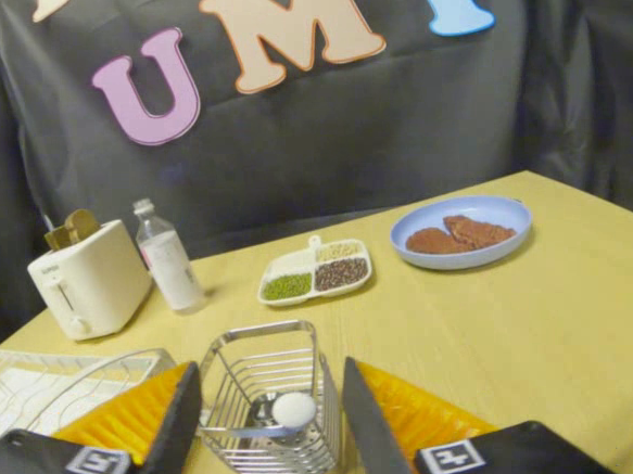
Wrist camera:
1. Give me the depth of the spot at x=14, y=280. (in cm)
80.1
2. Depth to the spot at x=127, y=401, please. (in cm)
10.0
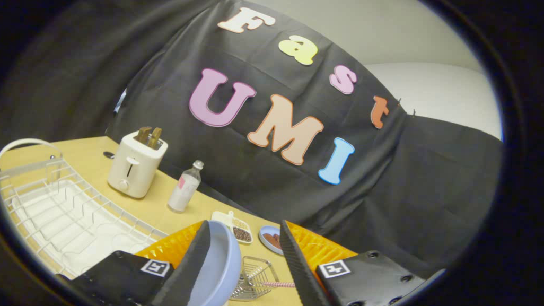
3. Give me the depth of the spot at x=318, y=98. (in cm)
102.1
4. Depth to the spot at x=332, y=124, please. (in cm)
104.4
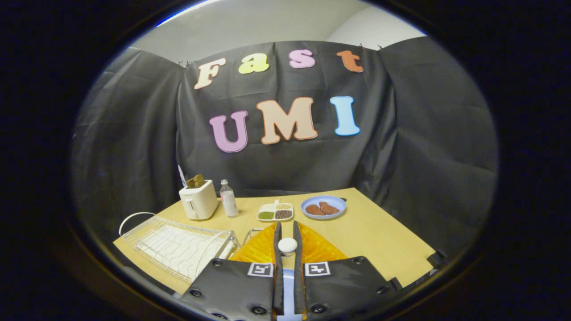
5. Give me the depth of the spot at x=261, y=102. (in cm)
91.5
6. Depth to the spot at x=338, y=162, please. (in cm)
91.2
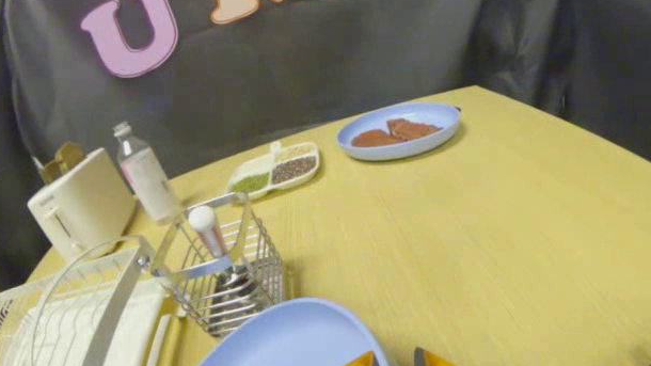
7. Give me the depth of the spot at x=100, y=236. (in cm)
52.9
8. Depth to the spot at x=132, y=322, please. (in cm)
30.8
